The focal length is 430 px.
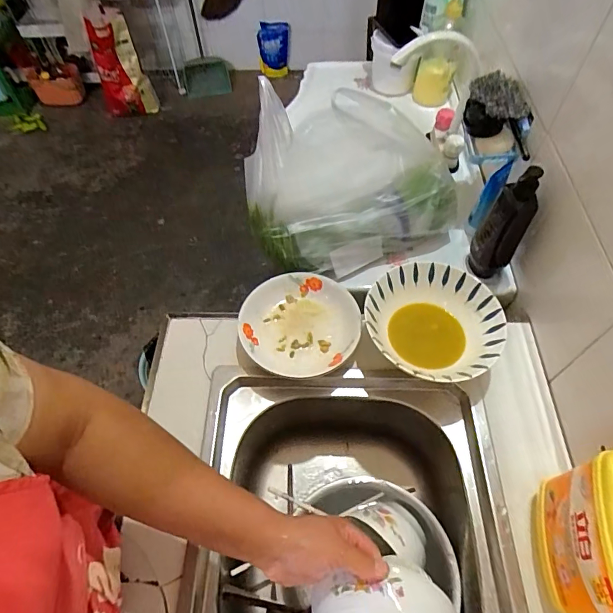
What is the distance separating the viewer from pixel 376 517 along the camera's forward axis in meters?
0.60

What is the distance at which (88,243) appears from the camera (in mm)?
1890

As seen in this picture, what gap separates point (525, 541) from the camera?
0.53m

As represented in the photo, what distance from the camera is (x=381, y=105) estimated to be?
743 mm

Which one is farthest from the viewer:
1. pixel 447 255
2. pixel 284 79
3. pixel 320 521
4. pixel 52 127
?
pixel 284 79

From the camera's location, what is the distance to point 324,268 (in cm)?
75.5

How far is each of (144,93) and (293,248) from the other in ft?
6.53

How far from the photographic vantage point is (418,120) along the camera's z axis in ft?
3.75

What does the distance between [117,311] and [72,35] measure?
4.412 feet

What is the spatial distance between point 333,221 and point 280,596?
0.56 metres

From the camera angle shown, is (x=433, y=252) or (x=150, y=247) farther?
(x=150, y=247)

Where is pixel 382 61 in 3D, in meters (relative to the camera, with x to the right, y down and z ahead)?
(0.190, -0.619, 1.080)

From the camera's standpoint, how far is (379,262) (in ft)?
2.61

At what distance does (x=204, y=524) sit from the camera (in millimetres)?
377

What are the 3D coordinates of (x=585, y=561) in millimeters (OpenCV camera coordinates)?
(273, 249, 418)

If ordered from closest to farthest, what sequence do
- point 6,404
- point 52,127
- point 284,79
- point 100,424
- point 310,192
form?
point 6,404, point 100,424, point 310,192, point 52,127, point 284,79

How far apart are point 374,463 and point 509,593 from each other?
0.920ft

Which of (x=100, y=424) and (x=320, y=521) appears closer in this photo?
(x=100, y=424)

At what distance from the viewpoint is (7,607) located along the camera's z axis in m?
0.23

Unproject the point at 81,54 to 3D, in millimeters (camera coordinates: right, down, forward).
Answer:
(-1111, -1243, 2114)

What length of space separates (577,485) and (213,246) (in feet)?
5.65

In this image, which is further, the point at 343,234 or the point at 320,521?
the point at 343,234

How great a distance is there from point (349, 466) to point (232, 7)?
2.59m
